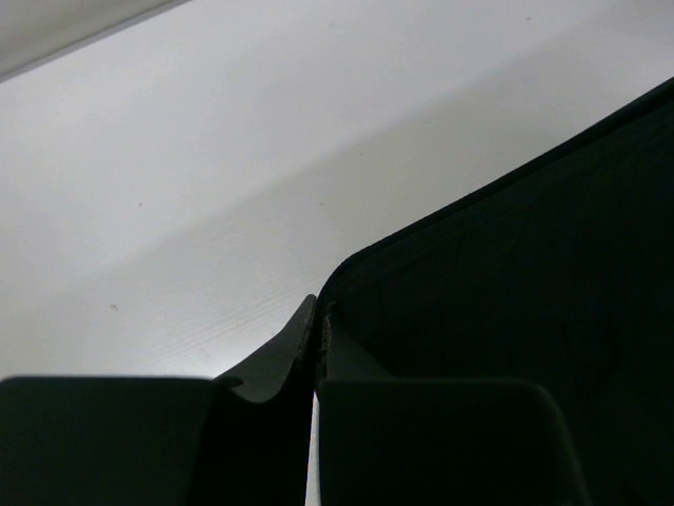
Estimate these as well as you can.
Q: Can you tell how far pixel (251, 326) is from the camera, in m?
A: ~0.375 m
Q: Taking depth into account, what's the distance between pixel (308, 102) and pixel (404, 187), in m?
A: ~0.134 m
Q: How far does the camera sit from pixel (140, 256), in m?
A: ~0.392 m
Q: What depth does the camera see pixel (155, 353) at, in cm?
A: ~37.1 cm
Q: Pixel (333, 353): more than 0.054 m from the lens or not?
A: yep
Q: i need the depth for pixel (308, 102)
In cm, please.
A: ~42.6 cm
